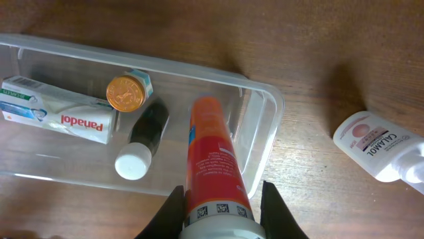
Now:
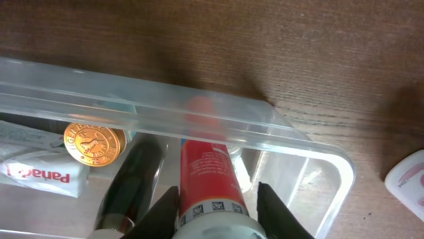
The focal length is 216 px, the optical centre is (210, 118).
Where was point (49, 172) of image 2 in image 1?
[89, 121]
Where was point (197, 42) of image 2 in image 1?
[193, 32]
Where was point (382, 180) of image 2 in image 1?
[331, 138]
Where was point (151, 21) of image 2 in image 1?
[162, 17]
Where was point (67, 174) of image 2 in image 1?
[101, 124]
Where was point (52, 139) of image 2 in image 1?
[91, 100]
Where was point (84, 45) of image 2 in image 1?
[116, 33]
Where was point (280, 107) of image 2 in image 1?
[252, 79]
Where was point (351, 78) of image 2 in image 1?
[300, 58]
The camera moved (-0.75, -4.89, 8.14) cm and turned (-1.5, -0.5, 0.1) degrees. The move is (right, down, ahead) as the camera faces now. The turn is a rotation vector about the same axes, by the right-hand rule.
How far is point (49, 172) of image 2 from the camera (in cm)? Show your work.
Match in image 1: (89, 121)
Lens distortion: small
Corrected for the turn = (89, 121) rotated by (1.5, 0.5, -0.1) degrees = (91, 116)
Shift in y = 116 - 172 = -56 px
Pixels from centre = 116 - 118 = -2 px
Depth = (focal length * move down - pixels from centre * move ahead) / shift = (216 * (-4.89) - (-2) * 8.14) / (-56) = (-1056.24 - (-16.28)) / (-56) = -1039.96 / (-56) = 18.6 cm
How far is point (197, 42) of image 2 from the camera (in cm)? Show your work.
Match in image 1: (193, 32)
Lens distortion: small
Corrected for the turn = (193, 32) rotated by (1.5, 0.5, -0.1) degrees = (195, 25)
Shift in y = 25 - 42 = -17 px
Pixels from centre = 25 - 118 = -93 px
Depth = (focal length * move down - pixels from centre * move ahead) / shift = (216 * (-4.89) - (-93) * 8.14) / (-17) = (-1056.24 - (-757.02)) / (-17) = -299.22 / (-17) = 17.6 cm
